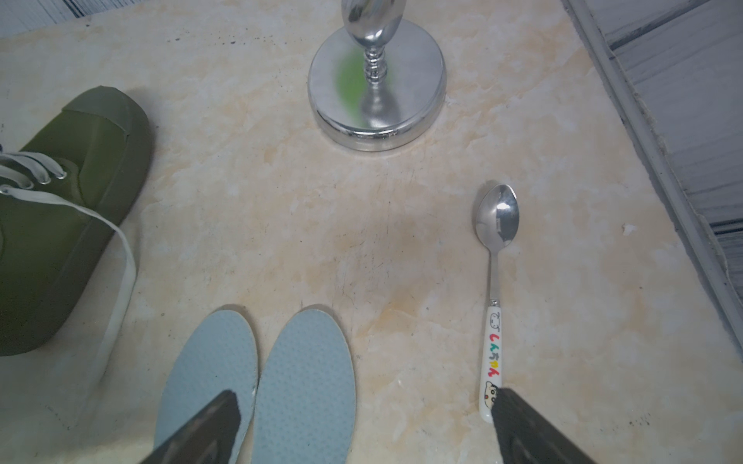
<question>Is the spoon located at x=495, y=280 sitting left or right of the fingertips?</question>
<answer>Right.</answer>
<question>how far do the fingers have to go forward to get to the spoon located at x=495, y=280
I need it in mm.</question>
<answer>About 126 millimetres.</answer>
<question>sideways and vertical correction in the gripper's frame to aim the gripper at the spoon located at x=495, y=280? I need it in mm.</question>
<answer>109 millimetres to the right, 39 millimetres down.</answer>
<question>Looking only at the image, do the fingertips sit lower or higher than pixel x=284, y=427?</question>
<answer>Higher.</answer>
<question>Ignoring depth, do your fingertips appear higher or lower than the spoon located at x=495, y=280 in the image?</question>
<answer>Lower.</answer>
